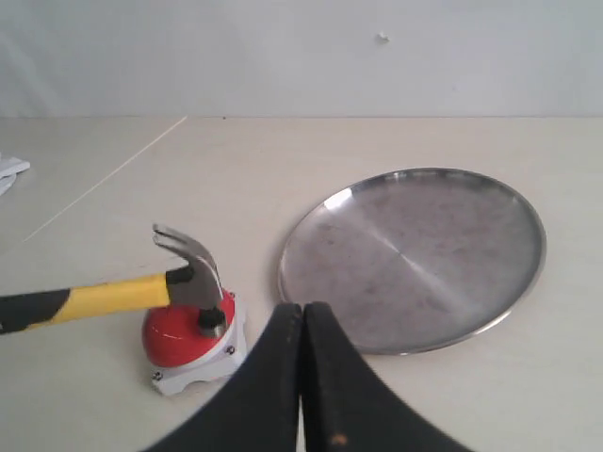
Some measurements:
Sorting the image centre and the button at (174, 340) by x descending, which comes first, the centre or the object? the centre
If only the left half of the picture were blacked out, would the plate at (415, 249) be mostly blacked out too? no
